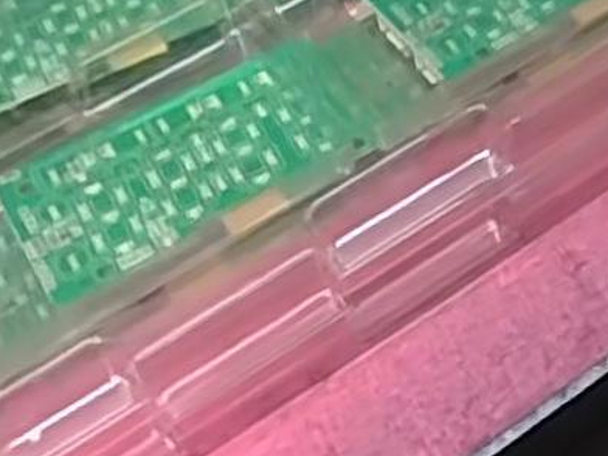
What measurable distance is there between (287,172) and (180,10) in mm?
72

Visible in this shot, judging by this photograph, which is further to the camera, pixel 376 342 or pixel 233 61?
pixel 233 61

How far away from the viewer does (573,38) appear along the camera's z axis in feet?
0.976

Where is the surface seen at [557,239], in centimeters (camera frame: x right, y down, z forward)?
(6.8, 0.3, 28.6)

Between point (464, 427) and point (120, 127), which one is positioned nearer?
point (464, 427)

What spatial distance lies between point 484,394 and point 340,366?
3.8cm

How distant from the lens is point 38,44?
12.88 inches

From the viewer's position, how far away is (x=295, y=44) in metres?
0.317

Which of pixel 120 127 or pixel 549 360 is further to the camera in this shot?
pixel 120 127

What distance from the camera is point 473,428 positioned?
0.265 m

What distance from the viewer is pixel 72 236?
0.935 ft

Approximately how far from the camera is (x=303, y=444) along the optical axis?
271 mm

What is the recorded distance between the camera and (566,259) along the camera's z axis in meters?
0.283

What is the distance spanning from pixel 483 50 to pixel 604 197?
52mm

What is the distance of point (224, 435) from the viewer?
276 mm

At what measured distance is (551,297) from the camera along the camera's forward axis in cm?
27.9

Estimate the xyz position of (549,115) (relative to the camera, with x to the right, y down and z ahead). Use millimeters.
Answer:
(67, -31, 293)

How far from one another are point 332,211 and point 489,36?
6.6cm

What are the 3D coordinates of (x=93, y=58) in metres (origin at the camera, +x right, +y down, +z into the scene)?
(-0.059, -0.049, 0.323)

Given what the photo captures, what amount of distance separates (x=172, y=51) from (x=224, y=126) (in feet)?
0.117

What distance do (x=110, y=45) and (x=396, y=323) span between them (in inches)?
4.66
